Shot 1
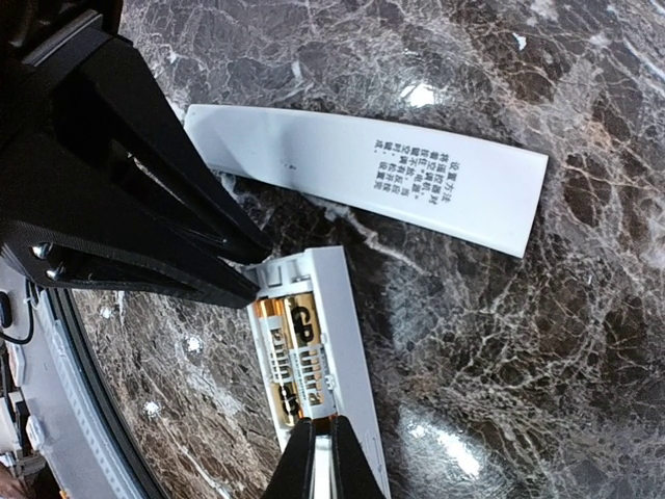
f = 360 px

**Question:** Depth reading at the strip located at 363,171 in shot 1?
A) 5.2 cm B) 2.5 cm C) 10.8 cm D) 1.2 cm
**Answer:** C)

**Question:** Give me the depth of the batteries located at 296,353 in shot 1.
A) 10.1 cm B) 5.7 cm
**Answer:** A)

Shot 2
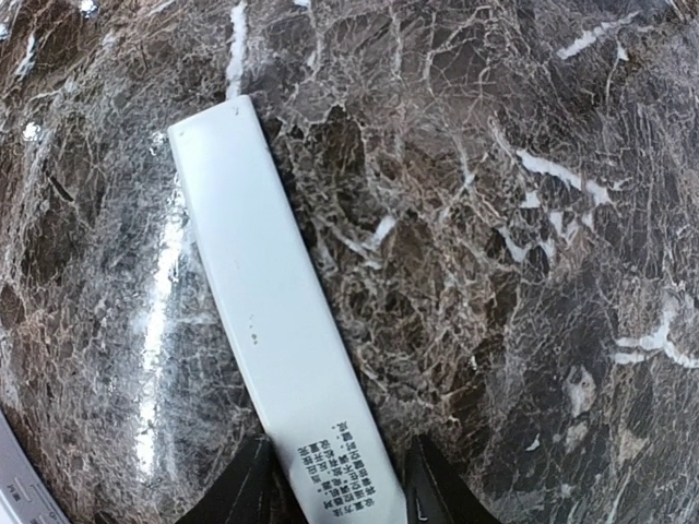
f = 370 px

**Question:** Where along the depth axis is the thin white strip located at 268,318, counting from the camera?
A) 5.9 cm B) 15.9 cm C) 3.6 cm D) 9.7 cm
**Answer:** D)

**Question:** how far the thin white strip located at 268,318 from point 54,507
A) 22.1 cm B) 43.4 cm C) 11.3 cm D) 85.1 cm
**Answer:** C)

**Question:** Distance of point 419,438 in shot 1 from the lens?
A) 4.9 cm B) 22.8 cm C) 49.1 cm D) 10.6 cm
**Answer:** D)

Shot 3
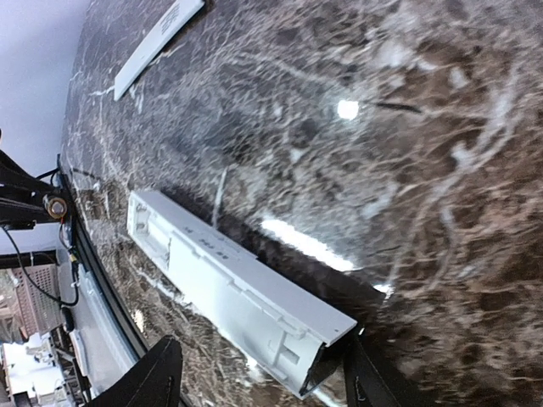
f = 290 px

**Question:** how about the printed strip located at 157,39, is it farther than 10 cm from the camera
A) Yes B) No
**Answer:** A)

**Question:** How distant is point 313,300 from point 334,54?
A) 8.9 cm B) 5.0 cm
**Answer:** A)

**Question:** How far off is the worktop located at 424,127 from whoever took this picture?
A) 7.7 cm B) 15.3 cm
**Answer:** A)

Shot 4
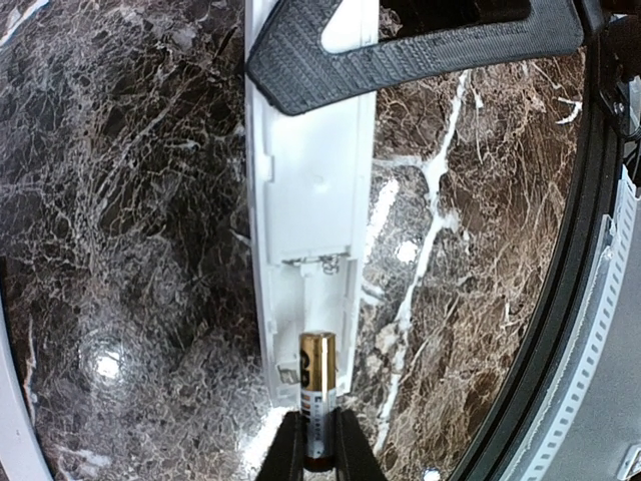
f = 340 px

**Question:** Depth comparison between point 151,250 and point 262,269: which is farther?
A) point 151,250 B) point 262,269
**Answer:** A)

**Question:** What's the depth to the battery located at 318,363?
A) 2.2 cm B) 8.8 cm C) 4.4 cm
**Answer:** B)

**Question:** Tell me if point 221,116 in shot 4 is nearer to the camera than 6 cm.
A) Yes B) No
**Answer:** B)

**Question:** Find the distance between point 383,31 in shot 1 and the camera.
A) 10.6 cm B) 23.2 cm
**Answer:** A)

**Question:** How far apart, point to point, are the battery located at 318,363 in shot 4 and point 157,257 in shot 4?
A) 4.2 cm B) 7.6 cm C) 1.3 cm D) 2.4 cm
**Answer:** B)

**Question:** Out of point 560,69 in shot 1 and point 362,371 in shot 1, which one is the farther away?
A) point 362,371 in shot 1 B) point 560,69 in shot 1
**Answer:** A)

